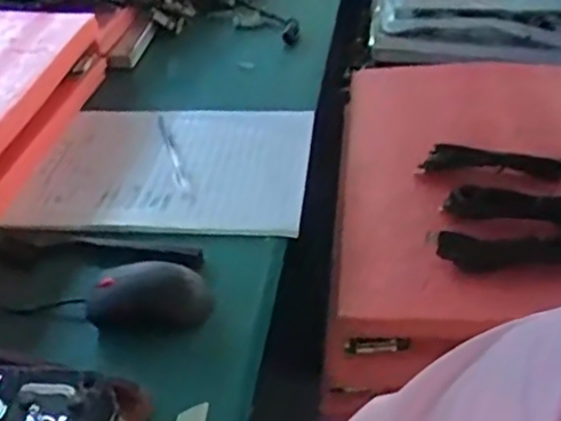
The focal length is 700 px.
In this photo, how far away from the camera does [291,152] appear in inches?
29.31

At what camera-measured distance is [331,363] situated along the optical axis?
612mm

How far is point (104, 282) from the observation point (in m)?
0.544

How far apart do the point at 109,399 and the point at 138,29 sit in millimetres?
586

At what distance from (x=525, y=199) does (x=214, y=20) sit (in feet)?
1.683

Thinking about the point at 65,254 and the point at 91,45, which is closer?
the point at 65,254

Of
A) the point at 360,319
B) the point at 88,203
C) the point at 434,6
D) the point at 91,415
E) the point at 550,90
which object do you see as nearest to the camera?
the point at 91,415

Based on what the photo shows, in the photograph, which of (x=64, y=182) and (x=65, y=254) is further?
(x=64, y=182)

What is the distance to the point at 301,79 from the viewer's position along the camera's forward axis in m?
0.999

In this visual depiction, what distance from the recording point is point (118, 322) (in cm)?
55.0

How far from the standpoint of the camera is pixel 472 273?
1.928 feet

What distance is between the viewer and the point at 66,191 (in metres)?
0.676

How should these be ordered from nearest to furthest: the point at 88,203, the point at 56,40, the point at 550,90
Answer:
the point at 88,203
the point at 56,40
the point at 550,90

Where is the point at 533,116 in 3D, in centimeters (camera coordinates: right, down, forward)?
(31.9, -11.9, 88.3)

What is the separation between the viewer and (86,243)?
61.3 centimetres

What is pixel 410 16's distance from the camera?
3.265 feet

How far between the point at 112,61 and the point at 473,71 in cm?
44.7

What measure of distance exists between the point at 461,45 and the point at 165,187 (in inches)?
21.98

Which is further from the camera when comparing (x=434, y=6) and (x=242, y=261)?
(x=434, y=6)

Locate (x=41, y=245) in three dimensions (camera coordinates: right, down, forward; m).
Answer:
(-0.212, 0.031, 0.622)

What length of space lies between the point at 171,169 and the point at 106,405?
12.28 inches

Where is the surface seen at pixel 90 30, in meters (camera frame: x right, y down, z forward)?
(-0.219, -0.208, 0.809)

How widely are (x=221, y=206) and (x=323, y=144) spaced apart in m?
0.364
